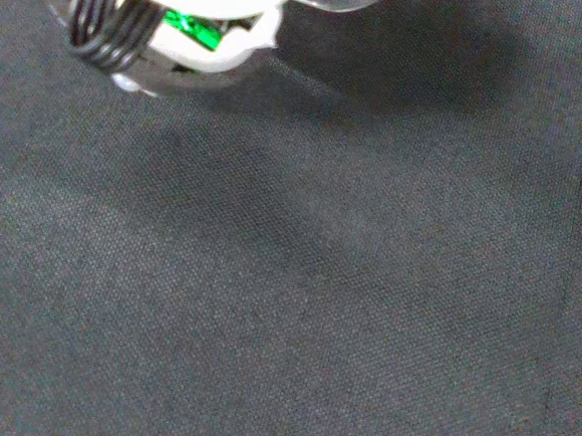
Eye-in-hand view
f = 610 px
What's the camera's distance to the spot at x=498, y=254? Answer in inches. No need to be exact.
roughly 5 in
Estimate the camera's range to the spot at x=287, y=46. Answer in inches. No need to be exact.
roughly 6 in
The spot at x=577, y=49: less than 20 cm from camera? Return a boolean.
true
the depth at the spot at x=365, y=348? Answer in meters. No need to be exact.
roughly 0.12 m
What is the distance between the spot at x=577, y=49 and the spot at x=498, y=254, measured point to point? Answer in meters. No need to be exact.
roughly 0.06 m
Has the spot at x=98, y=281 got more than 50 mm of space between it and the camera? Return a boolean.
true
